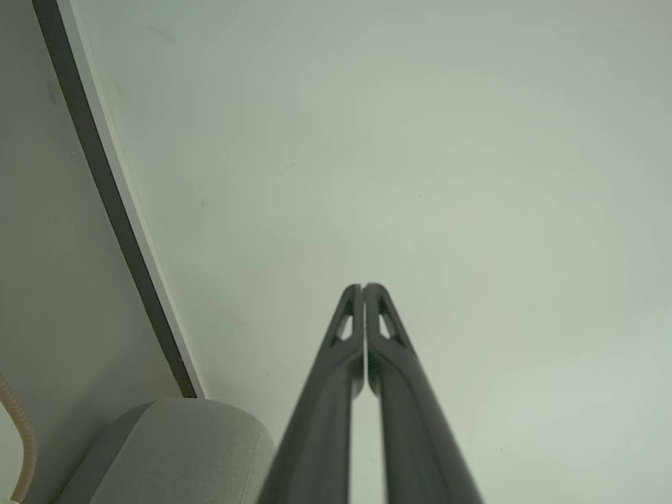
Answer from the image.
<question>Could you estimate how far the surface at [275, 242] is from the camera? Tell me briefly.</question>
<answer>27.9 inches from the camera.</answer>
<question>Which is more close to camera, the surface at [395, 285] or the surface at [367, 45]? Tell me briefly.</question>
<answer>The surface at [367, 45], I think.</answer>
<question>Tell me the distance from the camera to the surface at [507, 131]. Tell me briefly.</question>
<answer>Around 22.3 inches.</answer>
